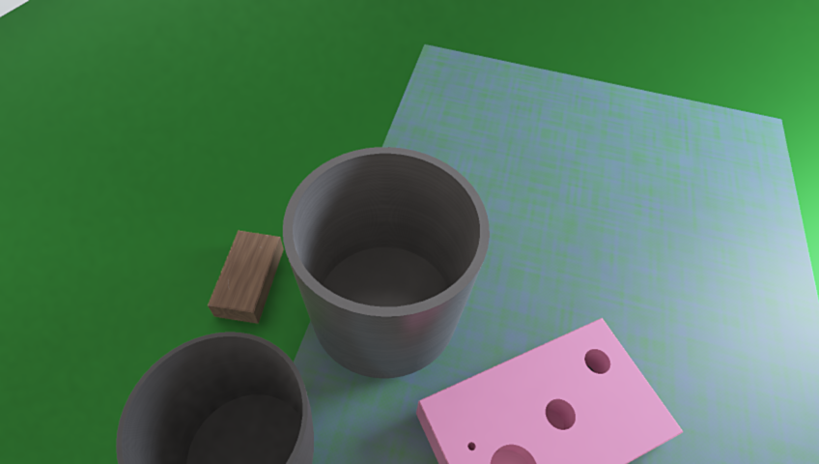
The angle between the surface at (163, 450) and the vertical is 4 degrees.
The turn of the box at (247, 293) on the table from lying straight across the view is 82 degrees.
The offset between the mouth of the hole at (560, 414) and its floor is 0.02 meters.
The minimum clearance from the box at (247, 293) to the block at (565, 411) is 0.12 meters.
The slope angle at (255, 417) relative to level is 0 degrees.
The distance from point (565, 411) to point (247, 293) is 0.20 meters.
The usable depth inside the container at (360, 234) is 0.09 meters.
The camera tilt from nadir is 35 degrees.
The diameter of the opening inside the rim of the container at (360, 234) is 0.10 meters.
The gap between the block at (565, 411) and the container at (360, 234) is 0.02 meters.
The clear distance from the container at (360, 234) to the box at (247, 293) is 0.03 meters.
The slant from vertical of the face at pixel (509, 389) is 90 degrees.
